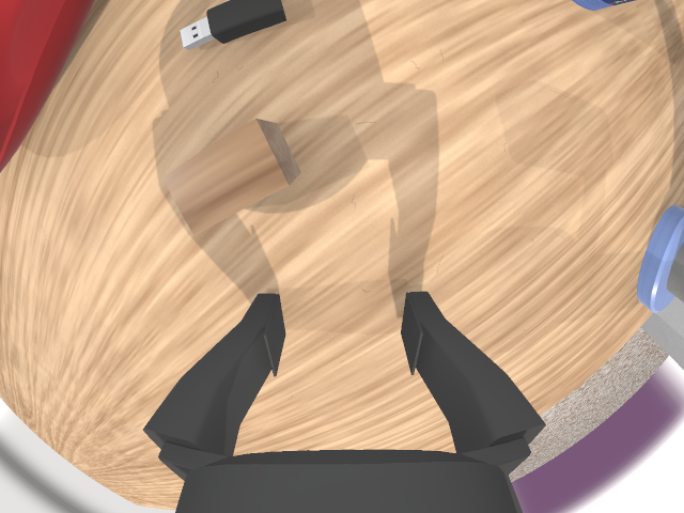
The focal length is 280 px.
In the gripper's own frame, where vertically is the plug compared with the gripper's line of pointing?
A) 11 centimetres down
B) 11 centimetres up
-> B
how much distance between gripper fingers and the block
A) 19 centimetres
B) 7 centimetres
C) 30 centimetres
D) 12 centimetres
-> B
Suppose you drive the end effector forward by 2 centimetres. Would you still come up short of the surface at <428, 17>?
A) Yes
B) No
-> B
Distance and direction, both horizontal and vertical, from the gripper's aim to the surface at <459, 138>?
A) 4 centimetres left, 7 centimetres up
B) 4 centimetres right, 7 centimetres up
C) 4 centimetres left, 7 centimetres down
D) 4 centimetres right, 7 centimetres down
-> B
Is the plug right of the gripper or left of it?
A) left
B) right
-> A
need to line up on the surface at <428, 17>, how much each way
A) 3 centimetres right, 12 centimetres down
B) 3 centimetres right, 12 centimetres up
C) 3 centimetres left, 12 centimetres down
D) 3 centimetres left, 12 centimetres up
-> B
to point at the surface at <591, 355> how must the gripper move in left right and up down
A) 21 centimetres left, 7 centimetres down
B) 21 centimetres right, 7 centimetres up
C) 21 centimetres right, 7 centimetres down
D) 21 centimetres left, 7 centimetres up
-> C
